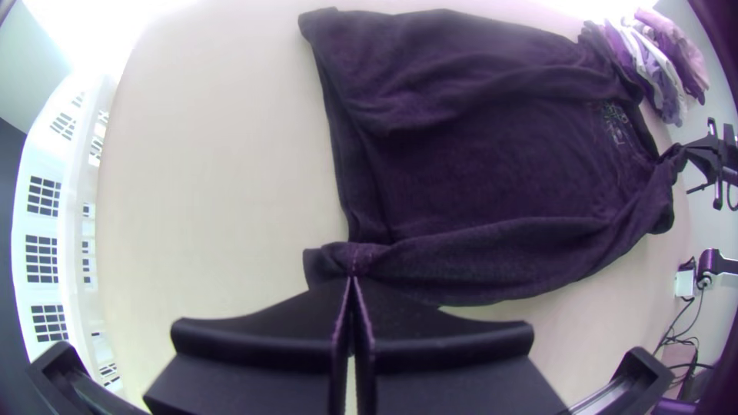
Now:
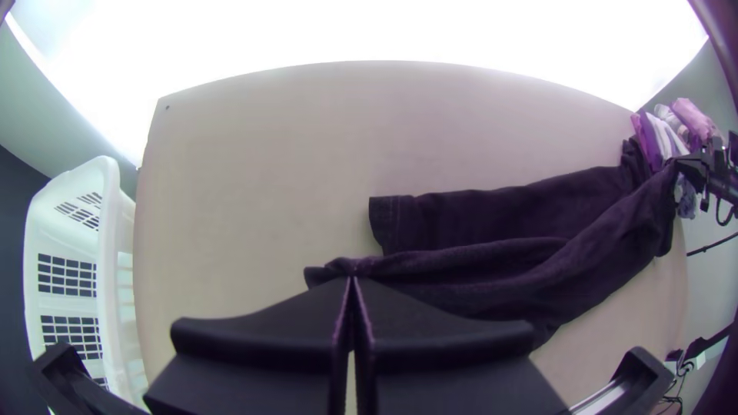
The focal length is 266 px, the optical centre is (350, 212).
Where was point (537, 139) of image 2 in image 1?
[469, 0]
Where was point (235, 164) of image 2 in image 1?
[203, 24]
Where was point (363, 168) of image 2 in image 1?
[299, 8]
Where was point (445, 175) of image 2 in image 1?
[370, 8]
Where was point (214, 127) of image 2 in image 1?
[190, 11]
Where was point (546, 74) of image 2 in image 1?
out of view
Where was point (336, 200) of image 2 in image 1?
[275, 26]
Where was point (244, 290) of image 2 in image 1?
[193, 93]
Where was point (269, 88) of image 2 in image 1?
out of view
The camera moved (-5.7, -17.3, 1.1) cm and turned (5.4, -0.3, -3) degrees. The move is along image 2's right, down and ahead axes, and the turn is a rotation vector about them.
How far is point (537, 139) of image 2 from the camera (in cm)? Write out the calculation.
Same point in image 1: (469, 0)
Lens distortion: too large to triangulate
Depth ≈ 27.3 cm
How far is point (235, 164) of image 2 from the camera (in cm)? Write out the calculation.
Same point in image 1: (203, 24)
Lens distortion: too large to triangulate
Depth ≈ 24.1 cm
